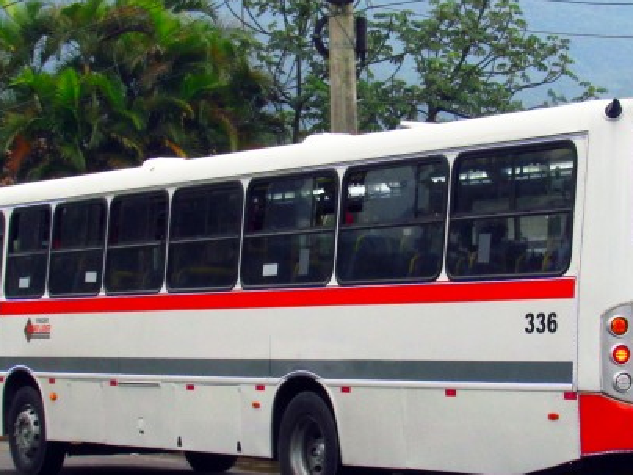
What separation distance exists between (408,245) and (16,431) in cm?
643

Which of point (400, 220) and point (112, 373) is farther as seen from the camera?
point (112, 373)

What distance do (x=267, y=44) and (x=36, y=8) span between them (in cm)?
435

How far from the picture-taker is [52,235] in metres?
16.4

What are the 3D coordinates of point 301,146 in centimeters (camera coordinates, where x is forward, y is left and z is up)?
(1331, 12, 76)

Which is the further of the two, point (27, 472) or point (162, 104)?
point (162, 104)

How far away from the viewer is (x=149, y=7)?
26756 millimetres

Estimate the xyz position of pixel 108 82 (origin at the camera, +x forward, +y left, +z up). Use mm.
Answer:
(25729, 3352, 2506)

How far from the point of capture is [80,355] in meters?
15.9

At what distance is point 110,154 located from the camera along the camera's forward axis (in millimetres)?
25714

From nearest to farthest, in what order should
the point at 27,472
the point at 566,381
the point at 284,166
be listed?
the point at 566,381, the point at 284,166, the point at 27,472

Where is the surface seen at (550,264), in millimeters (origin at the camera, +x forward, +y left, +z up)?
(10743, -1594, -181)

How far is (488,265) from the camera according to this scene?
37.1 ft

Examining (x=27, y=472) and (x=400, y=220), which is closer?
(x=400, y=220)

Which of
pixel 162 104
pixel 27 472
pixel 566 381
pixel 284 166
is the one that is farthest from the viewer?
pixel 162 104

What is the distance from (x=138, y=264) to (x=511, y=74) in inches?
632

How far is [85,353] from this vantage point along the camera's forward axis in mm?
15811

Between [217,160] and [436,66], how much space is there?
1561 centimetres

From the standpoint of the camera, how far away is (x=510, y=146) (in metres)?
11.2

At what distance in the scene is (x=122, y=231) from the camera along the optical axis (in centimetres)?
1533

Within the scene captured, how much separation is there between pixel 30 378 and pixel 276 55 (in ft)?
45.1

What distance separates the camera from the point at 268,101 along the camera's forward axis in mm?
27835

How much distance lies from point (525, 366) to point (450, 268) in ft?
3.53
